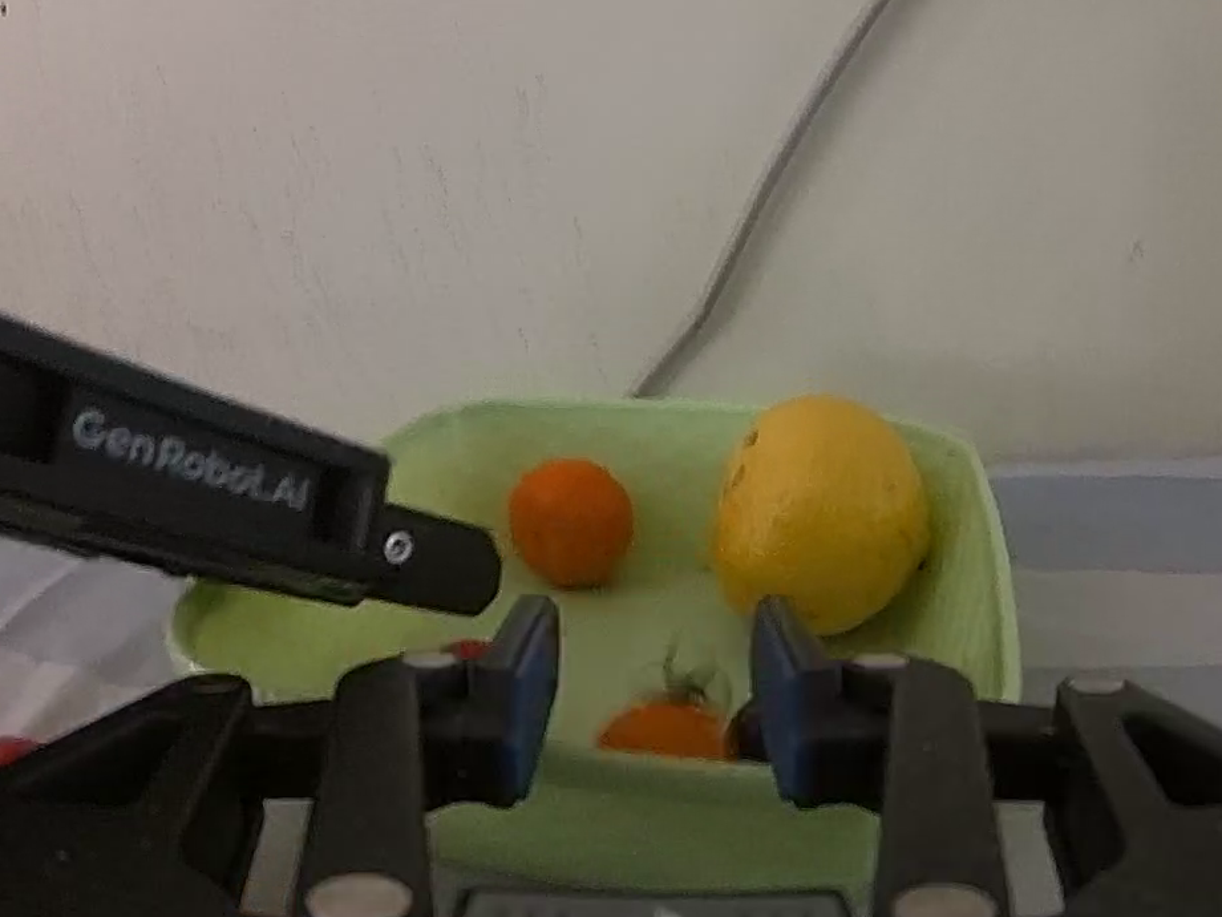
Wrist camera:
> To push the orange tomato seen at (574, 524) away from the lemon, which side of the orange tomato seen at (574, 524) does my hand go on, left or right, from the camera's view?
right
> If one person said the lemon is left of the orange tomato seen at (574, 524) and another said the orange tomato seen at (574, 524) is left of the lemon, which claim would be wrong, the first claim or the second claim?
the first claim
